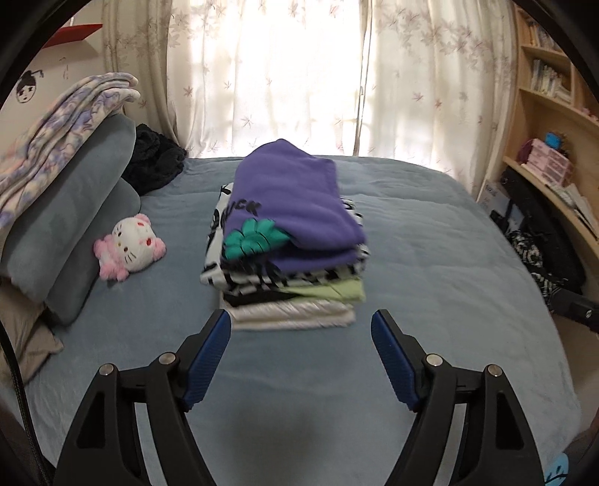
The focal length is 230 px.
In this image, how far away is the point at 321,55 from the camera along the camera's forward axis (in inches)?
29.71

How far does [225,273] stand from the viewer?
31.5 cm

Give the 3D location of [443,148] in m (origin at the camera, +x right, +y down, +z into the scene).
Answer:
(0.772, -0.558, 0.953)

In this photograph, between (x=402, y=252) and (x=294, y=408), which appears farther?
(x=402, y=252)

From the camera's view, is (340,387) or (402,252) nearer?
(340,387)

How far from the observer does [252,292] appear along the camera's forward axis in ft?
1.122

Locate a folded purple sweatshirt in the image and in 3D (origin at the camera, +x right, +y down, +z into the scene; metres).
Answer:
(300,202), at (0.003, -0.070, 0.310)

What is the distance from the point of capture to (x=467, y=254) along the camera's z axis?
57.0 centimetres

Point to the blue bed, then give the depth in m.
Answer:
(431, 262), 0.547 m

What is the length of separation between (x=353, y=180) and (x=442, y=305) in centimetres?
58.5

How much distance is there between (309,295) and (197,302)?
253 mm

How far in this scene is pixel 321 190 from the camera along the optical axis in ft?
1.176

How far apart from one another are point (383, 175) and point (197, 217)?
757mm

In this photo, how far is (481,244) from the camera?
0.602 metres

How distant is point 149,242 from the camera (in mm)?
539

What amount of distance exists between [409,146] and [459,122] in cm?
32.4

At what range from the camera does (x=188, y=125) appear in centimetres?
95.1

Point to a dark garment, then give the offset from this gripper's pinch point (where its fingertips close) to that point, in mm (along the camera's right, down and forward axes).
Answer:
[157, 161], offset (-669, -478, 760)

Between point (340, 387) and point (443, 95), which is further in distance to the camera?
point (443, 95)

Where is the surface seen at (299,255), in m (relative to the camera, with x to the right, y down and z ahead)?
(0.002, 0.002, 0.315)
